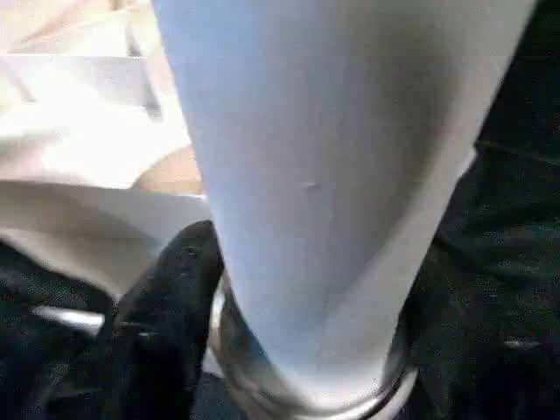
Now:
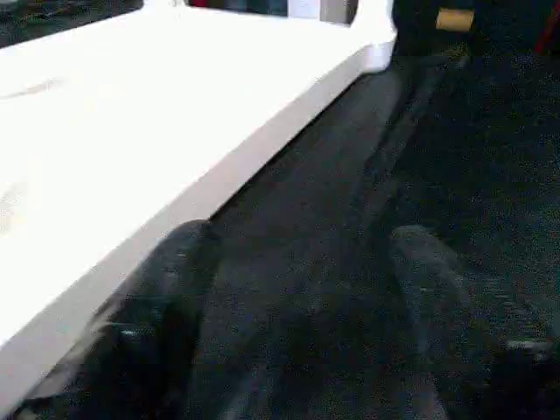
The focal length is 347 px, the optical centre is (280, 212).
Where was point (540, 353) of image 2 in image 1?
on the gripper
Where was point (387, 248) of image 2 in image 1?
out of view
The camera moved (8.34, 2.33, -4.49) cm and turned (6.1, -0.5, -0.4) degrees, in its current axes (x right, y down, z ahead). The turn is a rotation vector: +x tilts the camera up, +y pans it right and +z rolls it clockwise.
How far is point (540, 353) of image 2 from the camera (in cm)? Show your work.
In image 1: it moves with the camera, so can't triangulate
Estimated depth: about 5.5 cm
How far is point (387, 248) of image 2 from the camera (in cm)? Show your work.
In image 1: out of view, so can't triangulate
Estimated depth: about 18.6 cm
